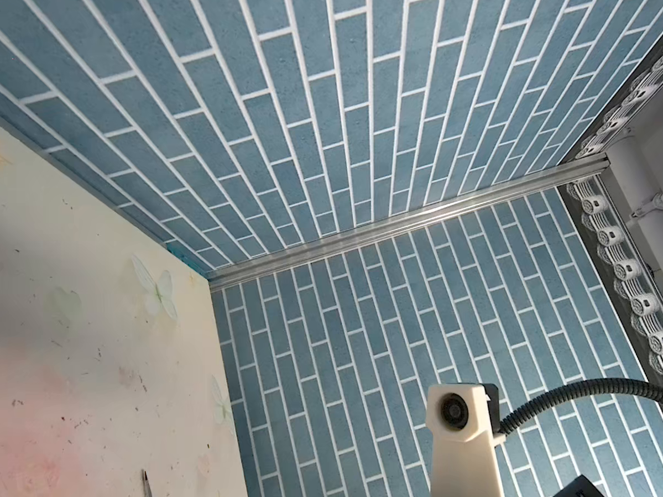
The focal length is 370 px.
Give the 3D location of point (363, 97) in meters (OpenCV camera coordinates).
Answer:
(0.045, -0.185, 0.526)

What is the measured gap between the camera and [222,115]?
50.1 cm

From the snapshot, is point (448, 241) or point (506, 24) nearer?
point (506, 24)

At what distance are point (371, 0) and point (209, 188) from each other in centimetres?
34.0

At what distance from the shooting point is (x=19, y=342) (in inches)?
13.07

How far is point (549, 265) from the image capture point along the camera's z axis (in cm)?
79.2

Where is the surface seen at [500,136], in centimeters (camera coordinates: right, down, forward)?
(31.2, -18.7, 68.6)

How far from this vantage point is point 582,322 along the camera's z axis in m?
0.739

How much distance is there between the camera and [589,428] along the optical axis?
666 mm

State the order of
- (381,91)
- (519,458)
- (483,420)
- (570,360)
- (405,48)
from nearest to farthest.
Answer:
(483,420), (405,48), (381,91), (519,458), (570,360)

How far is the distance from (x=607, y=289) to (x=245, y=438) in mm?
836

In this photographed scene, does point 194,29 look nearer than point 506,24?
Yes

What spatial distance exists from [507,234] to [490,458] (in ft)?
2.340

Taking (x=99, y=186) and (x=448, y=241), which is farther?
(x=448, y=241)

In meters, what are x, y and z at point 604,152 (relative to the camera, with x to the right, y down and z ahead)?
(0.638, -0.207, 0.847)

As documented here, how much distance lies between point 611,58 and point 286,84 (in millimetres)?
496

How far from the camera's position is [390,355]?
30.51 inches

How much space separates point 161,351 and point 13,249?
229mm

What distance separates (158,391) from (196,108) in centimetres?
34.0

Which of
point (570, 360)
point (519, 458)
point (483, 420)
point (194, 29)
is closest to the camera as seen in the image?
point (483, 420)

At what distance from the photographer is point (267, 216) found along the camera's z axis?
729mm

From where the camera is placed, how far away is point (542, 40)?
0.510 meters

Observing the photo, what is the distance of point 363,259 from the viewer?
0.862 metres
